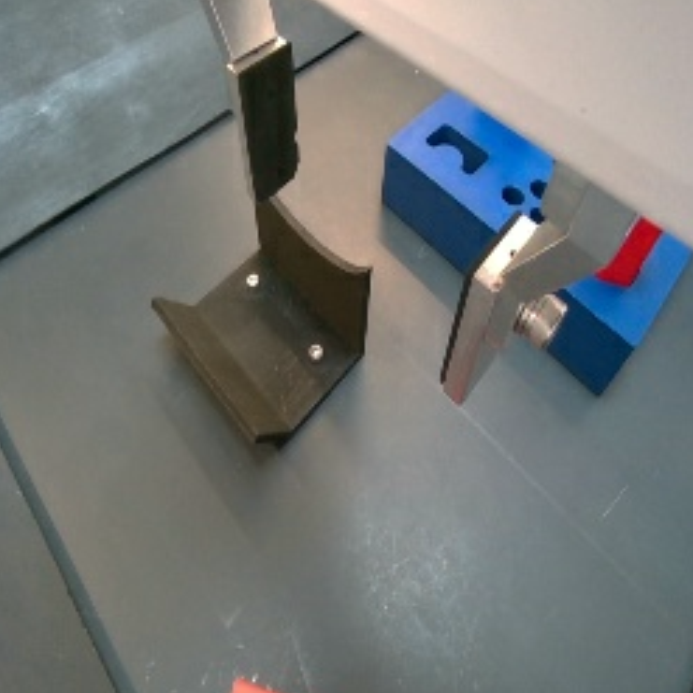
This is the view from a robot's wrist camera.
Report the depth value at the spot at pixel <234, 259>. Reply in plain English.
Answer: Estimated at 38.6 centimeters.
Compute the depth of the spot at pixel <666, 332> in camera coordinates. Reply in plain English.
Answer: It's roughly 36.7 centimeters from the lens.
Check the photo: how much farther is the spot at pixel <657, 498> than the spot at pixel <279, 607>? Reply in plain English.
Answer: Around 4.0 centimeters deeper.
